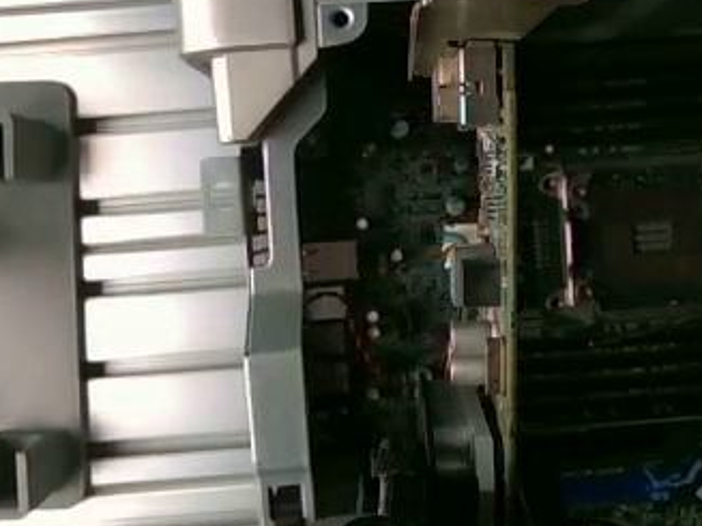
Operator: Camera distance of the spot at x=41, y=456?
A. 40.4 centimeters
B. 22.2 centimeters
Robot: A. 40.4 centimeters
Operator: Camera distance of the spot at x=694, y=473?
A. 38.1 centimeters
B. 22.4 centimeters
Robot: A. 38.1 centimeters
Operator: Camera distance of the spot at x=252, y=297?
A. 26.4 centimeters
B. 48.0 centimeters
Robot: A. 26.4 centimeters
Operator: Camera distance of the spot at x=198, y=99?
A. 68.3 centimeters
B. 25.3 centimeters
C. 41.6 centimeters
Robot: C. 41.6 centimeters
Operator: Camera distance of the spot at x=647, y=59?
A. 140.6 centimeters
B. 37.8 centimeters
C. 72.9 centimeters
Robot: B. 37.8 centimeters
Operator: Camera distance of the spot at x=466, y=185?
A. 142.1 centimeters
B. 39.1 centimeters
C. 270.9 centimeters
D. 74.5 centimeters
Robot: B. 39.1 centimeters
